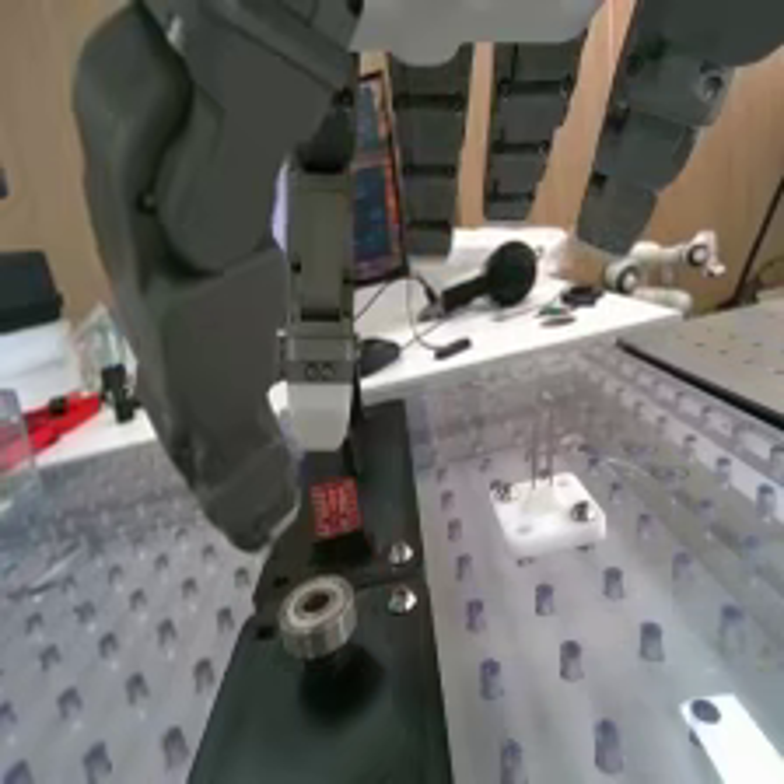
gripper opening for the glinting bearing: 2.2cm
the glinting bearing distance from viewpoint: 14.1cm
